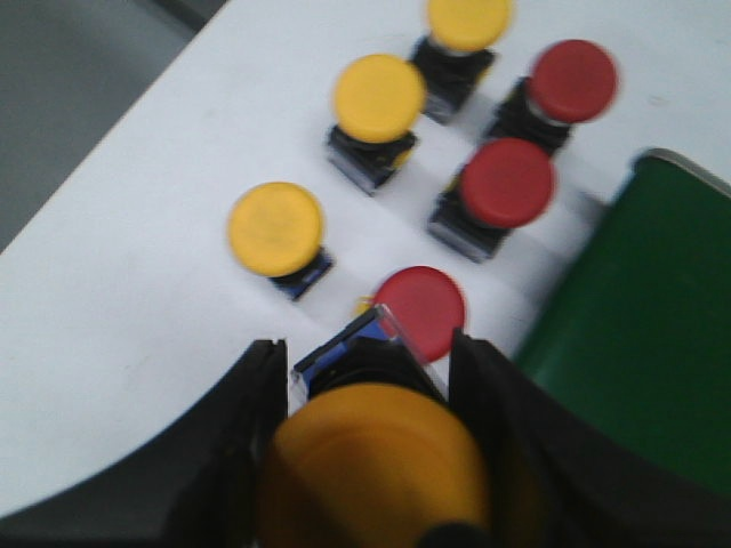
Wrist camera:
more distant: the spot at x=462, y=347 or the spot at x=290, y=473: the spot at x=462, y=347
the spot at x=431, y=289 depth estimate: 21.6 cm
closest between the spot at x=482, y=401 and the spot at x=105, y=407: the spot at x=482, y=401
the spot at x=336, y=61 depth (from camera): 31.4 cm
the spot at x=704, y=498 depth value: 6.6 cm
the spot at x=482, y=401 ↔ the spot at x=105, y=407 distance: 23.0 cm
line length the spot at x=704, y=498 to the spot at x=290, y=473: 5.8 cm
